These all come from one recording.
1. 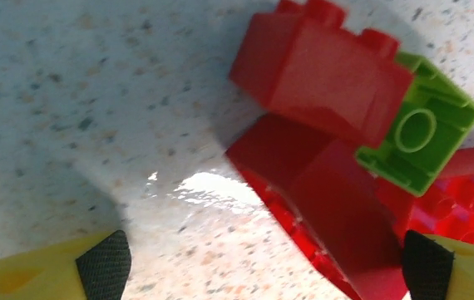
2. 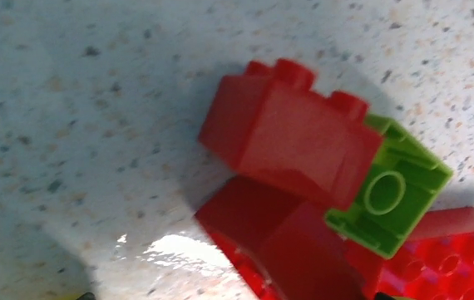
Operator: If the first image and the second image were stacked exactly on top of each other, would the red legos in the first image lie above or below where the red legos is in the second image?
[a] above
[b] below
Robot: a
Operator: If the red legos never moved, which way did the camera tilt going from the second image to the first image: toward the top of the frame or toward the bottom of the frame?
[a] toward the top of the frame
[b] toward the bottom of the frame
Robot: b
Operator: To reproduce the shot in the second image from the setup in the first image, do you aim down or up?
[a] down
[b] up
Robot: b
